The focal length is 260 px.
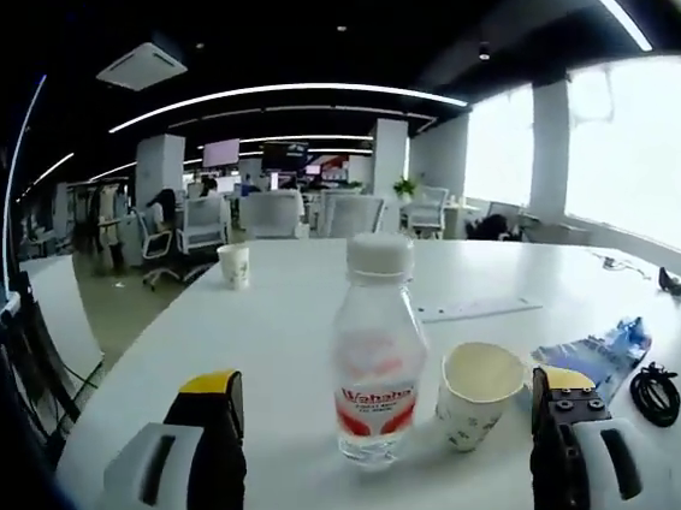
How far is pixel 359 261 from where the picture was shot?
11.1cm

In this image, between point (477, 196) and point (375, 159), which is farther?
point (375, 159)

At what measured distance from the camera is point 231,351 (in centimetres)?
30.3

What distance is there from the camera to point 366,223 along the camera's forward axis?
171.9 cm

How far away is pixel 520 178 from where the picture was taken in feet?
8.78

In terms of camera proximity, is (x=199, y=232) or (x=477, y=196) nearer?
(x=199, y=232)

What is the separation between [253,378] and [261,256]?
50.5 centimetres

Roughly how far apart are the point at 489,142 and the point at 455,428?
4.36 m

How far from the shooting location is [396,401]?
0.11m

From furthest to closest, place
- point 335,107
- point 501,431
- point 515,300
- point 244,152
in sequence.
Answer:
point 244,152 > point 335,107 > point 515,300 > point 501,431

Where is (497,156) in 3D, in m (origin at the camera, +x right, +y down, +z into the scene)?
(2.318, -1.541, 3.136)

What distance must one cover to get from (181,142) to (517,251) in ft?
21.54

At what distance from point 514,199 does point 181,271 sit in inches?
169.18

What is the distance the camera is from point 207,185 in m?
2.50

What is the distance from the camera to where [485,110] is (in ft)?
10.81

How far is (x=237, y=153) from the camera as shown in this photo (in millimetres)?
2893

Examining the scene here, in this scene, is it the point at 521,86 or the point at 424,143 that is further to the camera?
the point at 424,143

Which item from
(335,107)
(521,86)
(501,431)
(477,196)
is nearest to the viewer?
(501,431)

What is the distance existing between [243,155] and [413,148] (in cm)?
430.5

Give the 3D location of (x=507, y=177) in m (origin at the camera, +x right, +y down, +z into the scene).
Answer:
(2.321, -1.151, 2.949)

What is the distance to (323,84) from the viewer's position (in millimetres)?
3460

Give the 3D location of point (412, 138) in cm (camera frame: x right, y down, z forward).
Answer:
(183.4, -316.8, 620.3)

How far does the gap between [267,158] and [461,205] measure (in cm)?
265.3
